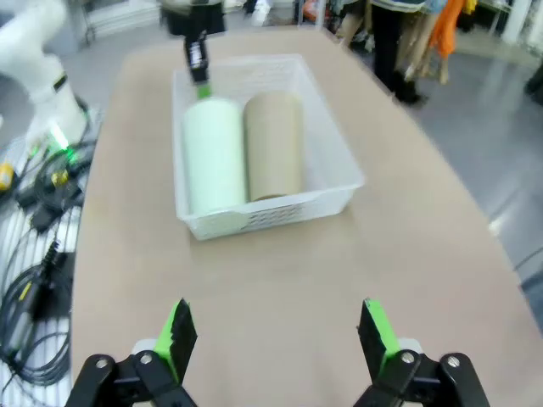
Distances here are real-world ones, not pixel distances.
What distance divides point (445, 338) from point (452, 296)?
5.8cm

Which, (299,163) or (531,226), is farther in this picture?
(531,226)

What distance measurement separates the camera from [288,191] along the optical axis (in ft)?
1.164

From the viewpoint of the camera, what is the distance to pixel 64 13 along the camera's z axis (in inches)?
20.14

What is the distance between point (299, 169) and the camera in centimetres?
38.0

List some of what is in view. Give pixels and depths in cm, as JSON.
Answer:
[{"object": "basket", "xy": [336, 146], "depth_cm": 39.4}]

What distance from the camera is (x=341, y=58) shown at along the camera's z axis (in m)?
0.677

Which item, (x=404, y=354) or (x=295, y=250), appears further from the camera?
(x=295, y=250)

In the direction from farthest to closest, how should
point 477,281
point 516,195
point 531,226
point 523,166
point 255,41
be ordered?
point 523,166
point 516,195
point 531,226
point 255,41
point 477,281

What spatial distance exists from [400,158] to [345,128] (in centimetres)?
10.9

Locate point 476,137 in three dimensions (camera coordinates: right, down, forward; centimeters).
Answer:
(149.8, -57.9, 187.9)

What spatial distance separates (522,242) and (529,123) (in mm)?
1649

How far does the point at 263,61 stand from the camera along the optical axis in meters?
0.467

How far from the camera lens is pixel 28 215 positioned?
56.7 cm

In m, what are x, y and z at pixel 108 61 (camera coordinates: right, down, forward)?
(-1.616, -1.520, 2.458)

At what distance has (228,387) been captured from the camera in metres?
0.279

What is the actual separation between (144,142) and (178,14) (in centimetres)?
23.0

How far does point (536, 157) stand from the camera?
6.006 ft
